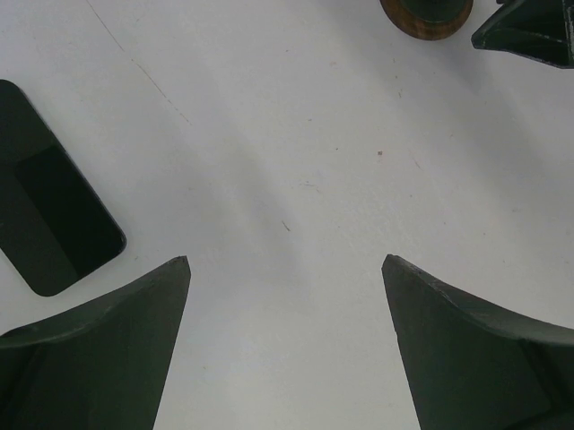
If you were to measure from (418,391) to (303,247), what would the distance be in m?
0.181

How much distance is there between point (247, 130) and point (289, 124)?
1.39 inches

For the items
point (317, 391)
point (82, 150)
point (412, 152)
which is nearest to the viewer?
point (82, 150)

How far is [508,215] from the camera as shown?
12.86 inches

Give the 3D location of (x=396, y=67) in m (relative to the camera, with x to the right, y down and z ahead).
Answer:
(0.095, -0.134, 0.311)

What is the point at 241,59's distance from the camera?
0.934ft

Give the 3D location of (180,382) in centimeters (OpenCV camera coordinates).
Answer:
(-8.3, 12.5, 26.3)

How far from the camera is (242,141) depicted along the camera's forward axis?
0.923ft

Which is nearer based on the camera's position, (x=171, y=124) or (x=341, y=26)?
(x=171, y=124)

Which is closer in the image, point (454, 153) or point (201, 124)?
point (201, 124)

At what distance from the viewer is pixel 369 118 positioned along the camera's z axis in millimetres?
304

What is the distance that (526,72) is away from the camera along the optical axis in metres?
0.338

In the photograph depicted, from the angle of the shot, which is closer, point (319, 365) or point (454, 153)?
point (319, 365)

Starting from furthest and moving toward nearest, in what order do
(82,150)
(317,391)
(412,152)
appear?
(412,152)
(317,391)
(82,150)

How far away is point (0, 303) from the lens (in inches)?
9.56

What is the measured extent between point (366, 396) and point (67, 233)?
0.266 m

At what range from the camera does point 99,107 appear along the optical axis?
262 mm

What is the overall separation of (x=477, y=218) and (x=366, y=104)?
0.479 feet

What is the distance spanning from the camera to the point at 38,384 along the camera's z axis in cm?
6.1

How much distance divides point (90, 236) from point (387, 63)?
0.928 feet

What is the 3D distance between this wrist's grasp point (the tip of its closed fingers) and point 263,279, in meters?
0.135

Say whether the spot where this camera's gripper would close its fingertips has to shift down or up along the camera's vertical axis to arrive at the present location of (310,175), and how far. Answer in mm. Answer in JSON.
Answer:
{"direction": "up", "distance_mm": 53}

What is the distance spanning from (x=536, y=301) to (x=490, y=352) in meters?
0.327

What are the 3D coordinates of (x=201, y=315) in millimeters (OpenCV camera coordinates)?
(-68, 75, 268)

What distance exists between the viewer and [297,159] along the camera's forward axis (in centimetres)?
28.9

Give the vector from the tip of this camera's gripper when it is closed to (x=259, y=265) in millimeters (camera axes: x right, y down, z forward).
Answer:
(-22, 20, 129)

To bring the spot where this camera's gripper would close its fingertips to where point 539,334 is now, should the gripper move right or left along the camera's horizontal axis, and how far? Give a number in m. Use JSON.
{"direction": "right", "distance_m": 0.050}
